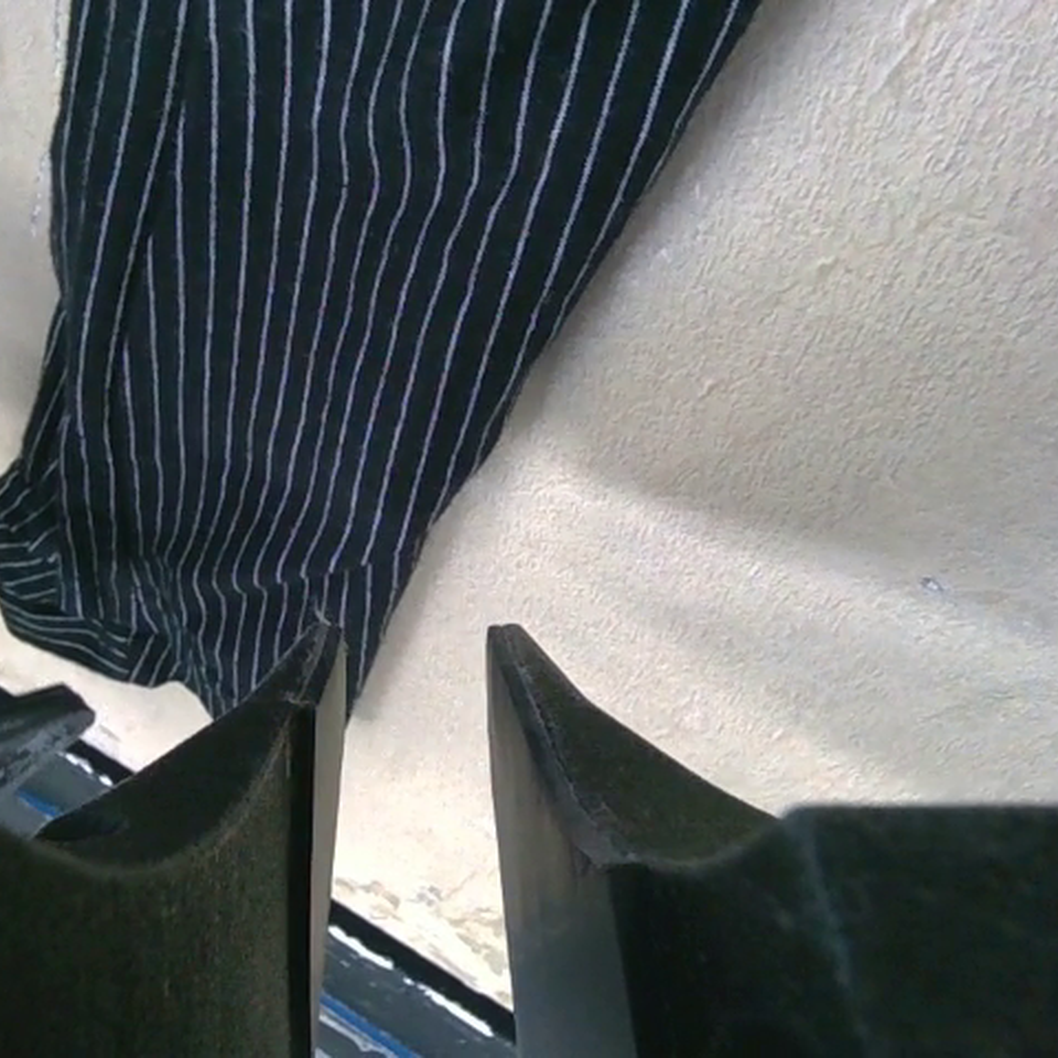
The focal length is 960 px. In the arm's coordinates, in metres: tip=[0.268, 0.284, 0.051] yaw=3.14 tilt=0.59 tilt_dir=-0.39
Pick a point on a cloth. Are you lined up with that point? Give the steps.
Cloth: at (311, 331)
Going straight down, the gripper lands at: (532, 511)
Offset right in the picture ≈ -0.039 m
Offset up in the picture ≈ 0.030 m
Picture right, in the arm's axes = (cos(yaw), sin(yaw)) = (cos(3.14), sin(3.14)) = (-1.000, 0.002)
Picture up, in the arm's axes = (-sin(yaw), cos(yaw)) = (-0.002, -1.000)
Move = offset right × picture right + offset up × picture up = -0.039 × (-1.000, 0.002) + 0.030 × (-0.002, -1.000) = (0.039, -0.030) m
Target = tip + move = (0.268, 0.284) + (0.039, -0.030) = (0.307, 0.254) m
Length of the move = √(0.039² + (-0.030)²) = 0.049 m
Lined up (within 0.02 m)? 0.049 ≥ 0.02, so no
